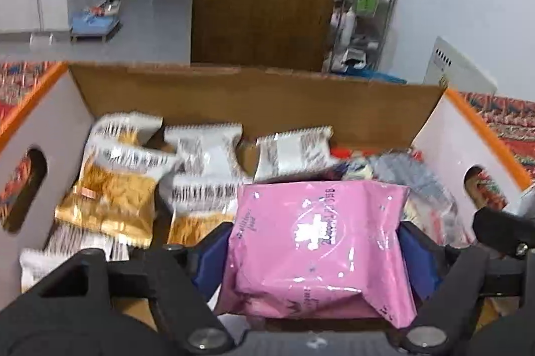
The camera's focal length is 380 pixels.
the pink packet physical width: 63 mm
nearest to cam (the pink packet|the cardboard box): The pink packet
